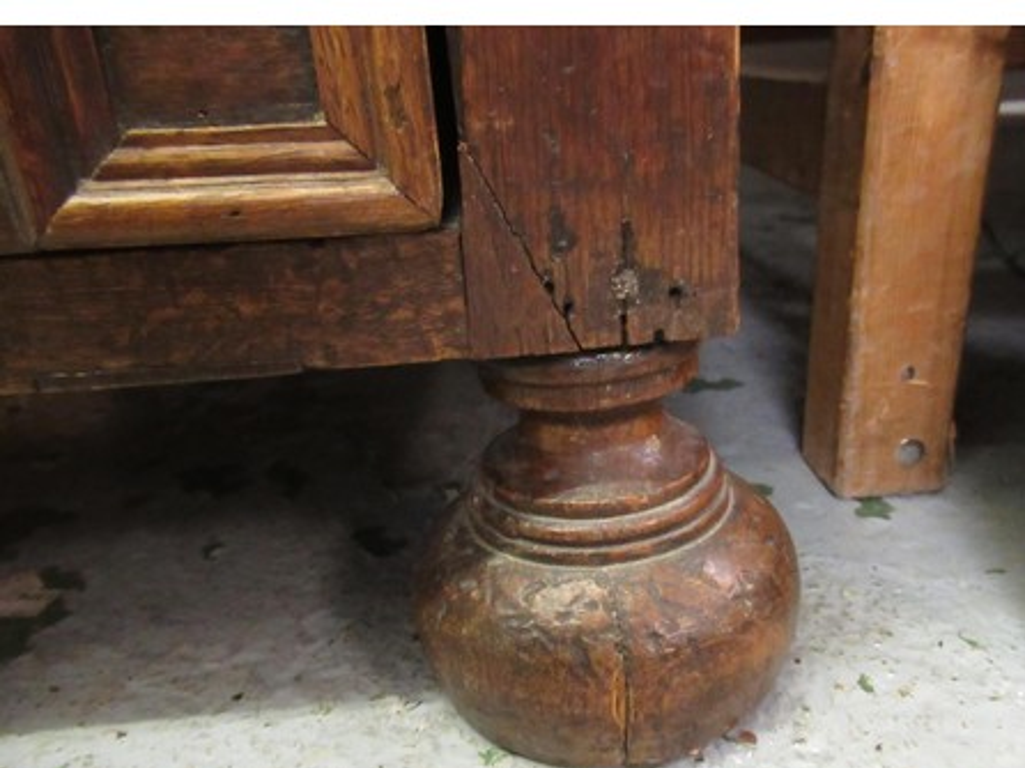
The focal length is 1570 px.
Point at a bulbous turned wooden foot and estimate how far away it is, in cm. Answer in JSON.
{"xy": [605, 571], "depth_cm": 49.8}
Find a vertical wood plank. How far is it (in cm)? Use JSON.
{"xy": [899, 249], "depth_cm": 65.1}
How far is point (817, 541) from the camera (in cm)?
66.5
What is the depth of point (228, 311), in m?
0.450
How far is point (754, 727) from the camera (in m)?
0.548
